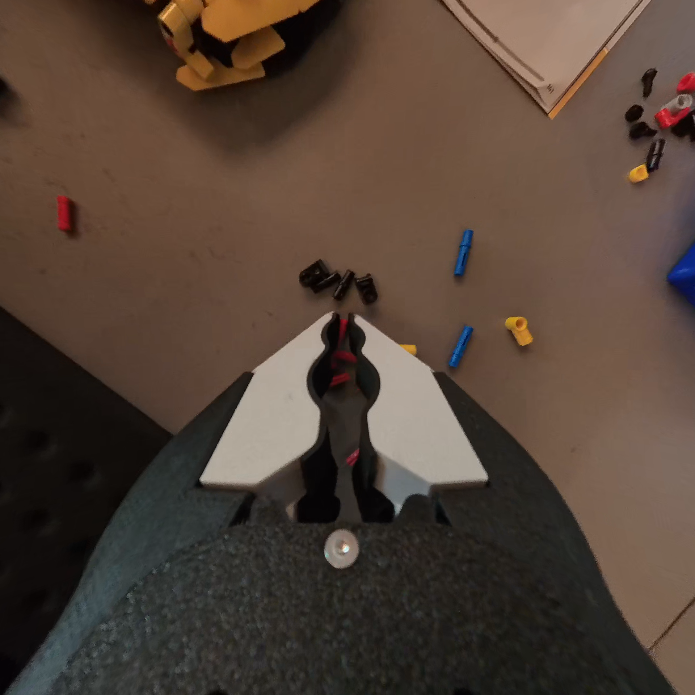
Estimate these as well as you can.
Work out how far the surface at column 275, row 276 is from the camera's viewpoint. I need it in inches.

~5.9 inches.

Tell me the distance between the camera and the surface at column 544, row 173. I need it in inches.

~6.4 inches.

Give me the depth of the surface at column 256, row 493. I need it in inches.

~2.5 inches.

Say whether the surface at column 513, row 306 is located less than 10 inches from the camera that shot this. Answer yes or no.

Yes.

